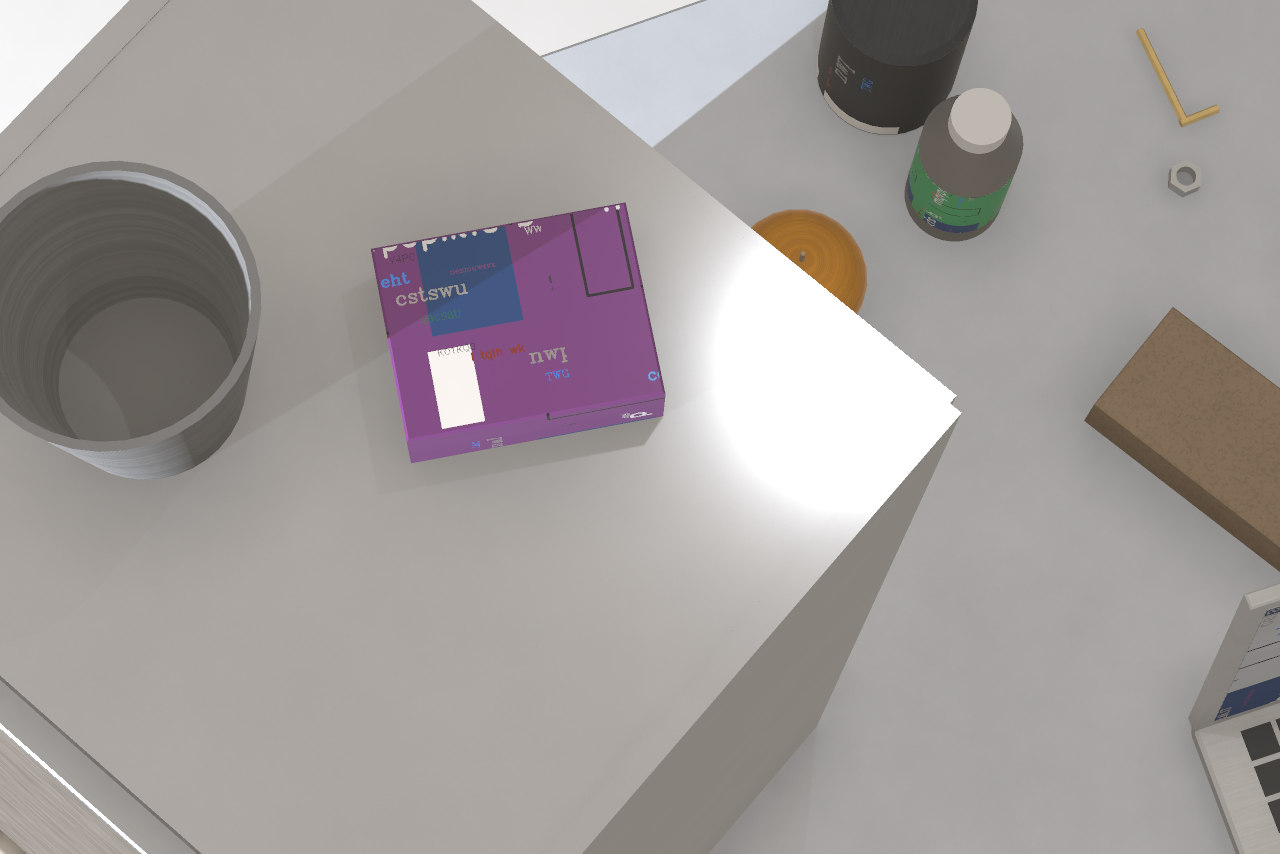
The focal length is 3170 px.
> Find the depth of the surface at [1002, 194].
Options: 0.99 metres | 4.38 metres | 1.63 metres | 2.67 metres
1.63 metres
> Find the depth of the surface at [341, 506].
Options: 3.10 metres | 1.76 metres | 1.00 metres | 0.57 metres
1.00 metres
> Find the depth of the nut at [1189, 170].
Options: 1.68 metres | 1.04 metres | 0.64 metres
1.68 metres
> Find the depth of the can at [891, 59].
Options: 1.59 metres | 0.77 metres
1.59 metres
